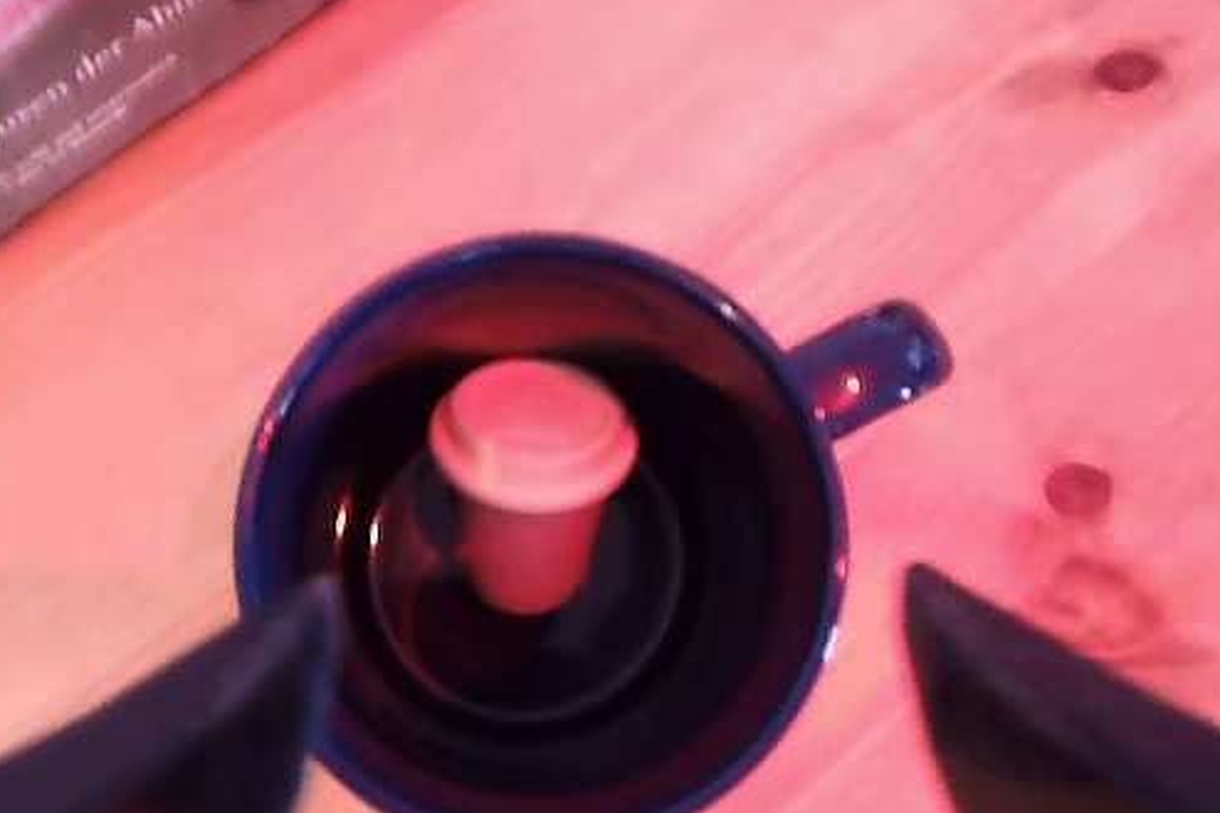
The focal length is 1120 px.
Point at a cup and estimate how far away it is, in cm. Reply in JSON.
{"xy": [574, 727], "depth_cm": 21.7}
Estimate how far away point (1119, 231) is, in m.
0.268
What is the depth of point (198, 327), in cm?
24.7
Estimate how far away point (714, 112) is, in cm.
26.8
